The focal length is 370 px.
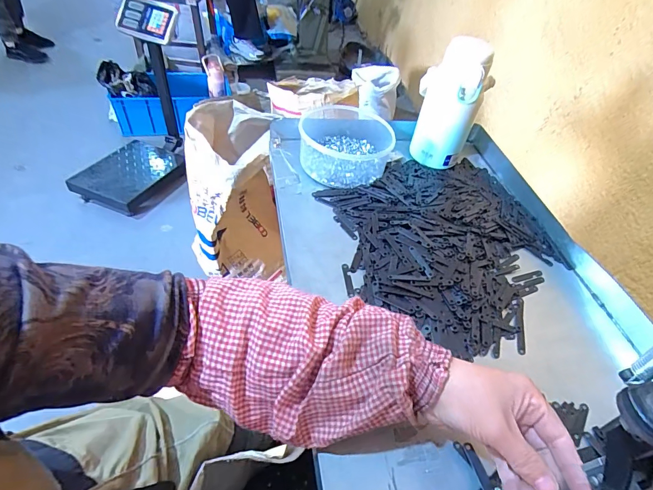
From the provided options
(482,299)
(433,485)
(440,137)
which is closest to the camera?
(433,485)

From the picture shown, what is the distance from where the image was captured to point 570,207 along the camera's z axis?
1.350 metres

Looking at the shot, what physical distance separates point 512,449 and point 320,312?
184 mm

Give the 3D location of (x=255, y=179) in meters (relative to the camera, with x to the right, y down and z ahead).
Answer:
(-0.248, -0.236, 1.352)

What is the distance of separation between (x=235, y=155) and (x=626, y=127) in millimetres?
1286

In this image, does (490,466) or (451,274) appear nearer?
(490,466)

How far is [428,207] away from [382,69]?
6.346ft

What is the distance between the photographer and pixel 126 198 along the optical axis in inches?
60.03

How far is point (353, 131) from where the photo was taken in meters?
0.655

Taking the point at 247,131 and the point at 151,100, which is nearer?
the point at 247,131

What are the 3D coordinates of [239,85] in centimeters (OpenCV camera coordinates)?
(-51.8, -96.4, 228.8)

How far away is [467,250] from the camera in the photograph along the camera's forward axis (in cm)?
48.6

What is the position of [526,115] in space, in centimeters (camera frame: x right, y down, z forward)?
(88.3, -57.0, 156.0)

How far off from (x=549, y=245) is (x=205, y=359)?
495 millimetres

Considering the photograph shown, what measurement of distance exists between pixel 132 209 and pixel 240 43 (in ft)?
4.949

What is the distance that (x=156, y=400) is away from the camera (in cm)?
58.1

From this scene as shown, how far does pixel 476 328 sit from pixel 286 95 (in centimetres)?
110.7

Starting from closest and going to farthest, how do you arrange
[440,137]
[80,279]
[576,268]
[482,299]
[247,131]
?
[80,279], [482,299], [576,268], [440,137], [247,131]

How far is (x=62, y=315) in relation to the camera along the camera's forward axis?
0.239m

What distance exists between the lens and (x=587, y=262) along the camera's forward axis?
494 mm

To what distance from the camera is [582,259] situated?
0.501 meters

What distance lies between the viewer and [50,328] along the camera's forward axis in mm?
232
